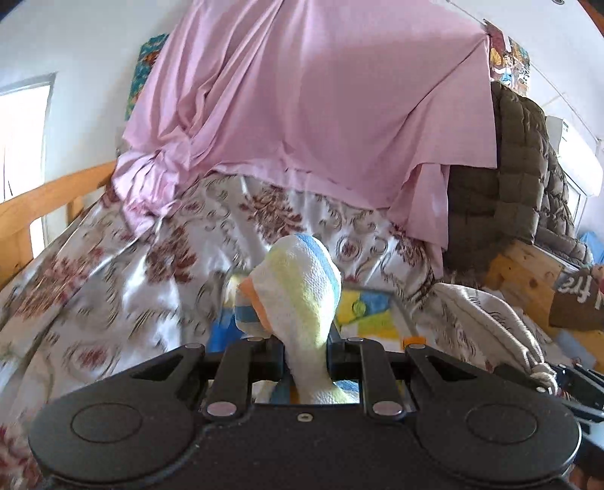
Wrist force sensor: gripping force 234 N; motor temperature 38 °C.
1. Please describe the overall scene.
The photograph shows an indoor space in which several fabrics are draped and piled around wooden furniture. A gripper in the foreground is positioned at a piece of striped cloth, with patterned material spread out behind it. A white wall and a bright opening are visible in the background.
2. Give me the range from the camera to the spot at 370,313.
55.2 centimeters
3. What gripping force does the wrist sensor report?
The reported gripping force is 234 N.
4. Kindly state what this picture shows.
The picture shows a gripper at a striped cloth in a room filled with draped fabrics and wooden furniture.
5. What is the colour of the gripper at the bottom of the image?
The gripper is black.
